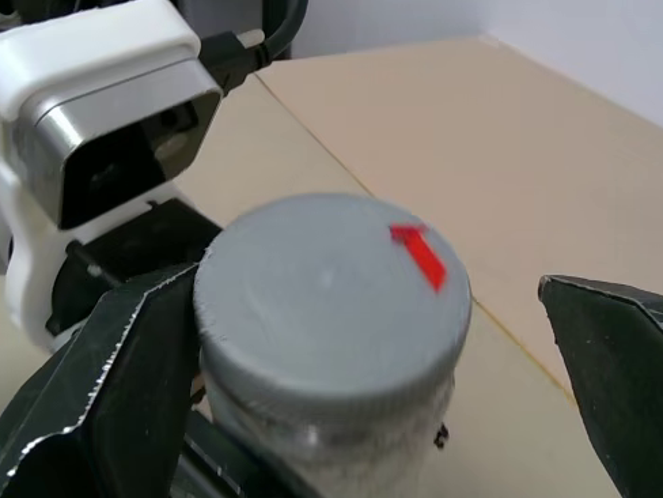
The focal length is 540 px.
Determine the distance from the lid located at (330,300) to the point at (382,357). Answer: 13 millimeters
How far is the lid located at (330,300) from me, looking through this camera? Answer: 90 millimeters
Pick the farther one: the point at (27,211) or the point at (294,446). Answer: the point at (27,211)
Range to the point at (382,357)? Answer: 83 millimeters
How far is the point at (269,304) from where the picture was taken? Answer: 89 millimeters
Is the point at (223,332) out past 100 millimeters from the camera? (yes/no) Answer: no
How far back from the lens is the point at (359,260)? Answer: 97 millimeters
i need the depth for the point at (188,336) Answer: 84 millimeters
